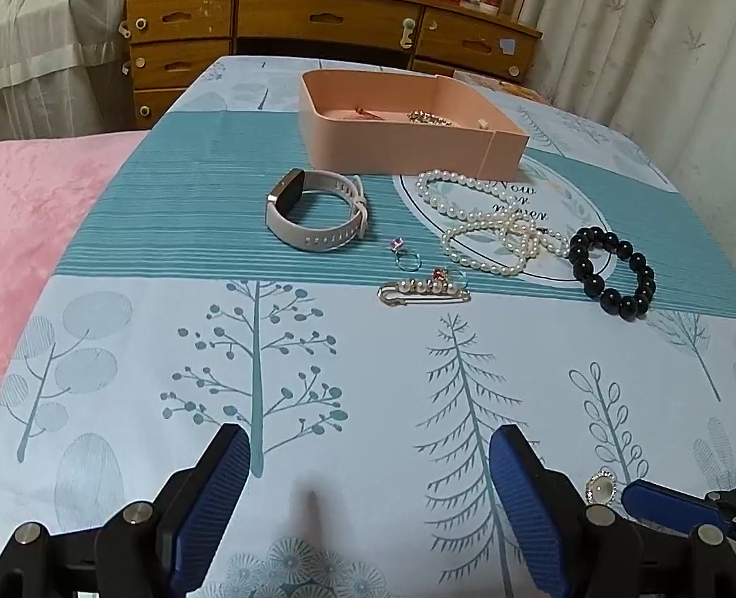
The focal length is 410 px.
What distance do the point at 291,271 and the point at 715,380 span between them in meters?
0.319

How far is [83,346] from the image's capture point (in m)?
0.172

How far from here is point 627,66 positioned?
658 millimetres

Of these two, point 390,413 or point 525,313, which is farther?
point 525,313

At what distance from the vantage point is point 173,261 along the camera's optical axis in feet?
0.720

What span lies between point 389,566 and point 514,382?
0.112 meters

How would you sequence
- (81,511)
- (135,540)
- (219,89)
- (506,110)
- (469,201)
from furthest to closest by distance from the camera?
(506,110), (219,89), (469,201), (81,511), (135,540)

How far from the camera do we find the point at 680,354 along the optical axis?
23.9 cm

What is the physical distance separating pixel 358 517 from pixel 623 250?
291mm

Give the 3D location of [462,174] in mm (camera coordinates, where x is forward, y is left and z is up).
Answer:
(326, -78, 104)

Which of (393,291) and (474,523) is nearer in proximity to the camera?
(474,523)

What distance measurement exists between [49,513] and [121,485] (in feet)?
0.130

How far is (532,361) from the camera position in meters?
0.212

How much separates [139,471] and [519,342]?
0.202 metres

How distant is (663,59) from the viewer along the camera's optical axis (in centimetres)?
52.3

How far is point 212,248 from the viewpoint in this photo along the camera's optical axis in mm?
231

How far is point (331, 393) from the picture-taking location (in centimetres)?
18.2

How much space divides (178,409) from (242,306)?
6.5cm

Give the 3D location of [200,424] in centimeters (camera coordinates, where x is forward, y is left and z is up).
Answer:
(16.1, 7.2, -5.3)

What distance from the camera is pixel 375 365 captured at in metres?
0.195

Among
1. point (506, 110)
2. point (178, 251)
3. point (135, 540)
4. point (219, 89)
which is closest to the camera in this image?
point (135, 540)

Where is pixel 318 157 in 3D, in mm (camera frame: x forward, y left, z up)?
(292, 36, 105)

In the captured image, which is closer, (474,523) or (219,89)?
(474,523)
